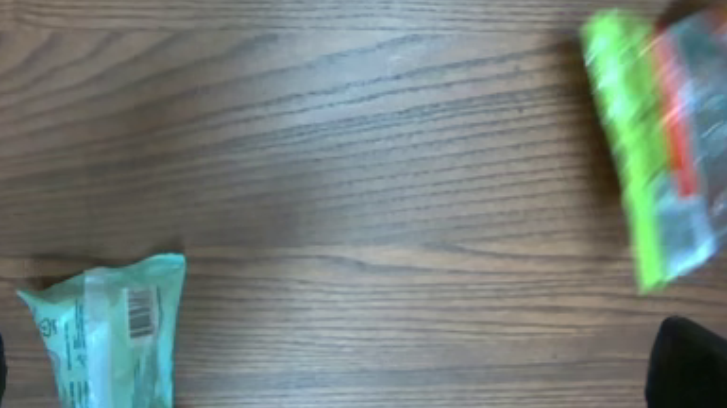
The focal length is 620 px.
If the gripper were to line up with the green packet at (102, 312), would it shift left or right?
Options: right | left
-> left
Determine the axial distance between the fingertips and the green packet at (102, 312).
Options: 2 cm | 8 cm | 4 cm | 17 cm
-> 17 cm
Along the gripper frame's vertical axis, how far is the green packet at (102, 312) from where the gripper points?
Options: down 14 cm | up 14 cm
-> down 14 cm
